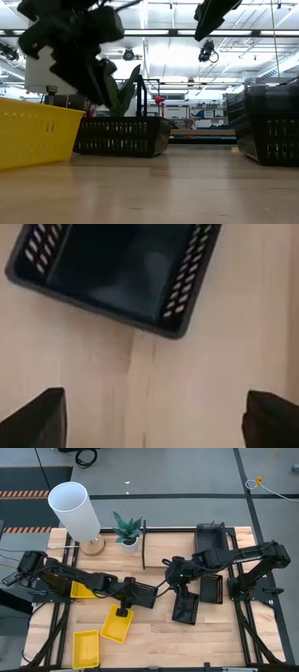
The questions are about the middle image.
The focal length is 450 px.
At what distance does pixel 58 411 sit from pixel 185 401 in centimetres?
22.6

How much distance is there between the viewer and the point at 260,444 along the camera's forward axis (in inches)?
3.85

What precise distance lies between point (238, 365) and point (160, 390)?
0.06m

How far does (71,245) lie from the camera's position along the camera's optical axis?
321 mm

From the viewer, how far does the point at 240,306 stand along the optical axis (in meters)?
0.33

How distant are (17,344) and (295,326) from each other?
0.645 ft

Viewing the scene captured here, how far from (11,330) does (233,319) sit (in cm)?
15.5

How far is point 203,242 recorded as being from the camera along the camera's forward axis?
288 mm

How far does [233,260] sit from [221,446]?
0.13 meters

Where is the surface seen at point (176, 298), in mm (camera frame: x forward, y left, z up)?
(301, -17, 25)

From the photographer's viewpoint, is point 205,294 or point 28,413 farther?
point 205,294

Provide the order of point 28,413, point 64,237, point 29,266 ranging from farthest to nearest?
point 64,237
point 29,266
point 28,413

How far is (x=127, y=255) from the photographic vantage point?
324mm

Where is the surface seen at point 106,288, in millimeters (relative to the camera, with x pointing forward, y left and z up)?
(318, 31, 34)

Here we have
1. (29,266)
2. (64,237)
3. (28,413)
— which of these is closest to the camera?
(28,413)

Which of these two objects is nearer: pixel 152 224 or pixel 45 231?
pixel 45 231

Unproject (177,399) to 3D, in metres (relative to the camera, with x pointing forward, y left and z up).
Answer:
(0.312, -0.018, -0.044)

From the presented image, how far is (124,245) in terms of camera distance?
325 mm

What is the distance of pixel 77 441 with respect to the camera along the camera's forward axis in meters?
0.30

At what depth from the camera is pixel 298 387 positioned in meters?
0.32

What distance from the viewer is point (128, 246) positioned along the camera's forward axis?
325mm

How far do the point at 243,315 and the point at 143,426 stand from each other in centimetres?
10.6
